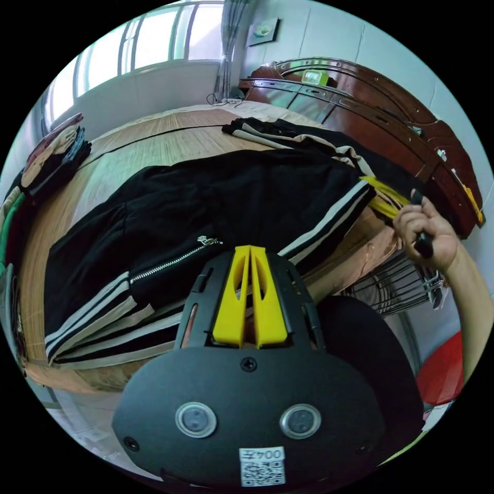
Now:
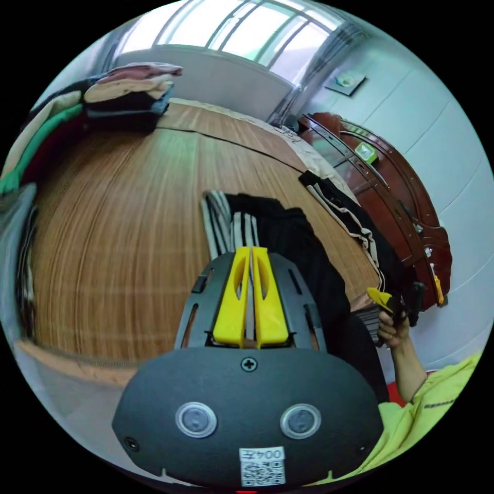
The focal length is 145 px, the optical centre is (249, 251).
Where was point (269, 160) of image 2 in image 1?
[182, 132]
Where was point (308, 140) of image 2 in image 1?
[255, 98]
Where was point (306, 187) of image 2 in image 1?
[233, 132]
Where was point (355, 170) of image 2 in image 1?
[311, 98]
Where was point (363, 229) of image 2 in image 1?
[338, 149]
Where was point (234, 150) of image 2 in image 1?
[137, 147]
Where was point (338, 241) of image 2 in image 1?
hidden
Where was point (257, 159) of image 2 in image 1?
[162, 140]
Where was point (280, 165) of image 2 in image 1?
[197, 130]
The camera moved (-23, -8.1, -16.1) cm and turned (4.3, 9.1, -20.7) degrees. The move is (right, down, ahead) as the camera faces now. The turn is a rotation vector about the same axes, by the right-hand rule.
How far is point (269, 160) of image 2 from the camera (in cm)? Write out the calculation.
Same point in image 1: (182, 132)
Lens distortion: too large to triangulate
Depth by eye ≈ 55.7 cm
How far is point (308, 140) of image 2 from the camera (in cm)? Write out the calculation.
Same point in image 1: (255, 98)
Lens distortion: too large to triangulate
Depth by eye ≈ 111.9 cm
